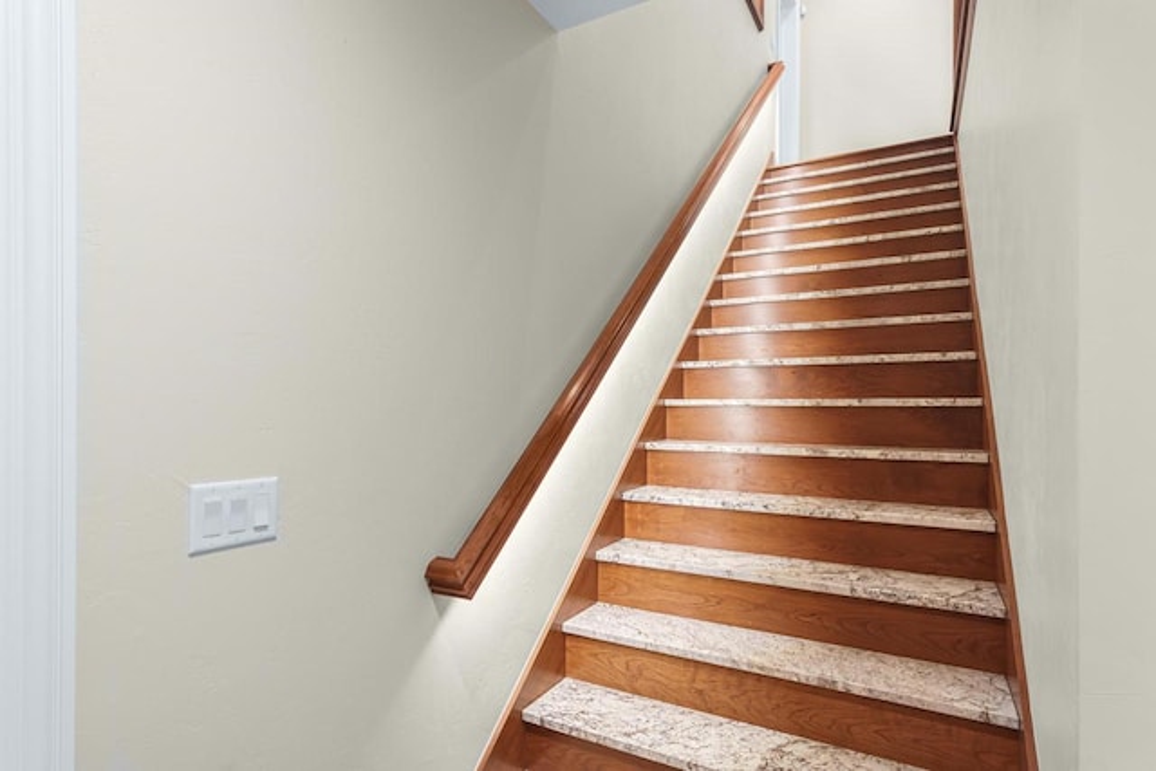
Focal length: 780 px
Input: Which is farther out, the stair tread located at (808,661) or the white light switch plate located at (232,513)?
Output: stair tread
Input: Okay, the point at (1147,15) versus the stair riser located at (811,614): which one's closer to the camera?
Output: point at (1147,15)
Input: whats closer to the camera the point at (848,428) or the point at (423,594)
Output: point at (423,594)
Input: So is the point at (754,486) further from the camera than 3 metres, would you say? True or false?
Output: false
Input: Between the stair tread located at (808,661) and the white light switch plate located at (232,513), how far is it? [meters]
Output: 1.3
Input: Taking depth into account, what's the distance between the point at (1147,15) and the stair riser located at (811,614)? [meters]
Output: 1.4
